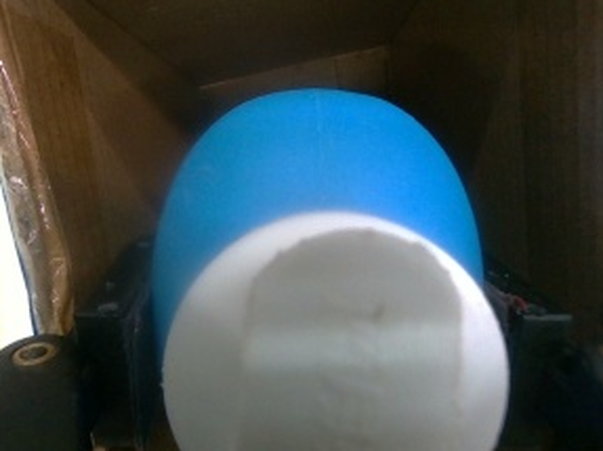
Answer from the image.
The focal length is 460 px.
Q: Report the depth value at the point at (286, 393). No need to be exact.
A: 2 inches
Q: the depth at the point at (183, 391)? No need to be exact.
A: 2 inches
Q: What is the depth value of the point at (1, 338)? No need to be exact.
A: 10 inches
Q: Distance of the point at (49, 431) from the lens? No need to be exact.
A: 2 inches
Q: Can you tell how far the point at (267, 271) is from the camera? No need to be exact.
A: 2 inches
Q: Can you tell if the point at (452, 347) is more than 1 inch away from the camera? Return a boolean.
A: True
